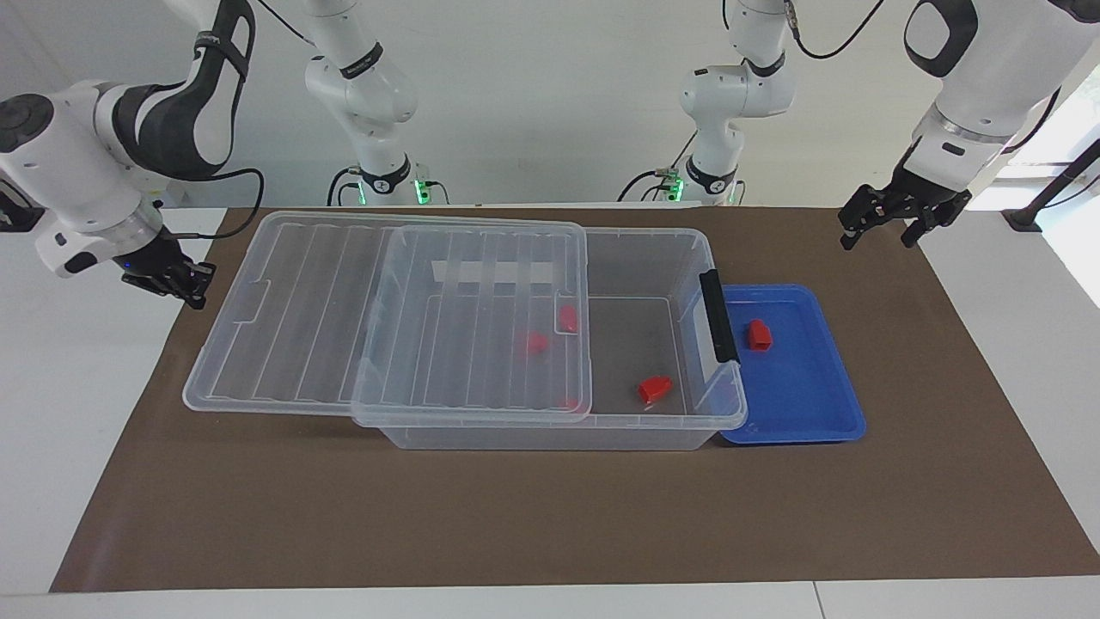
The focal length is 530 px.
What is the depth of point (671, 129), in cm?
183.0
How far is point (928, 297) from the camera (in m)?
1.118
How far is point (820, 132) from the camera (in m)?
1.853
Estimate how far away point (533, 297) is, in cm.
87.5
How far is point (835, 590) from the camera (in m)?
0.787
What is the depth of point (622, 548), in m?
0.819
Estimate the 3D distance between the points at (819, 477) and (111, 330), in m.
1.333
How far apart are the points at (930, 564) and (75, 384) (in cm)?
147.5
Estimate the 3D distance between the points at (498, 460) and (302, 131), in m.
1.422
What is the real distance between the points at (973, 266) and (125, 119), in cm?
154.0
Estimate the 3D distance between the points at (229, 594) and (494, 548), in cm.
38.8
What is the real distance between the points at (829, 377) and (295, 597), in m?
0.964
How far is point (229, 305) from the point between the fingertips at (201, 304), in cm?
4.6
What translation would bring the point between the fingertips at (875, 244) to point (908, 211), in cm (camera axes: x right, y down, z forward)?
-0.8, -3.2, -8.1
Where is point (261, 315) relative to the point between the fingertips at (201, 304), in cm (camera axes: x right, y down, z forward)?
9.4, 1.6, 0.2
